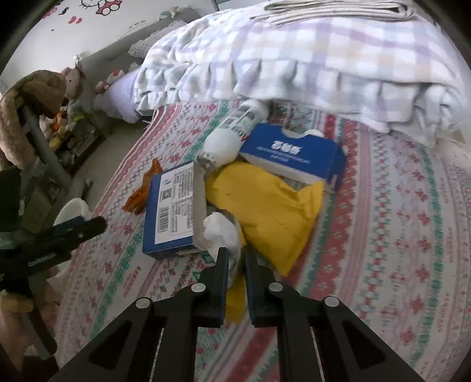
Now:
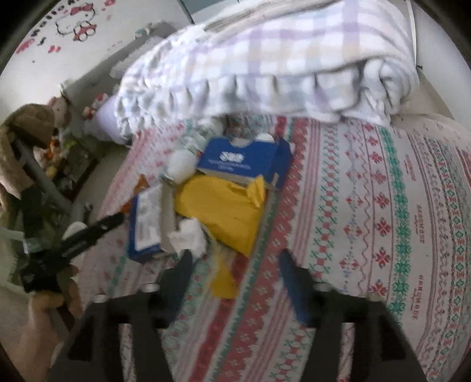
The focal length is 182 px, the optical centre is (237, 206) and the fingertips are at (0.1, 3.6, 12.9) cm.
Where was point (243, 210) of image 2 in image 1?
[293, 210]
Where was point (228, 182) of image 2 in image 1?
[274, 175]
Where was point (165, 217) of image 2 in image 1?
[197, 206]
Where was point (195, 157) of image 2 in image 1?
[239, 140]
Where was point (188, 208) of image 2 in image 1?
[224, 199]
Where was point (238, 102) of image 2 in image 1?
[293, 90]
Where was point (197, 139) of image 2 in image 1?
[244, 120]
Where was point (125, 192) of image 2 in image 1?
[139, 170]
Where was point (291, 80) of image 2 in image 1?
[356, 81]
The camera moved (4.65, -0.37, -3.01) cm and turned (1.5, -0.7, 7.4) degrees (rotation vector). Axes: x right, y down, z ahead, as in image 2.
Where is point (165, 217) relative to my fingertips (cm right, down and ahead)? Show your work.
In image 1: (197, 206)
Lens distortion: too large to triangulate
Depth by eye ≈ 18.3 cm
Right of the camera ≈ -7.6 cm
Down from the camera ≈ 1.2 cm
Offset = (right, down, depth) - fingertips = (-7.6, 1.2, 18.3) - (0.1, 3.6, 12.9) = (-7.7, -2.4, 5.4) cm
Between the fingers? no
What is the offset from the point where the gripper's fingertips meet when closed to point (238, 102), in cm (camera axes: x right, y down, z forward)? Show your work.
In image 1: (293, 90)
Lens distortion: too large to triangulate
Depth by eye ≈ 19.5 cm
Right of the camera ≈ 0.2 cm
Down from the camera ≈ -12.6 cm
Offset = (right, down, depth) - fingertips = (0.2, -12.6, 19.5) - (0.1, 3.6, 12.9) = (0.1, -16.2, 6.6) cm
Between the fingers? no
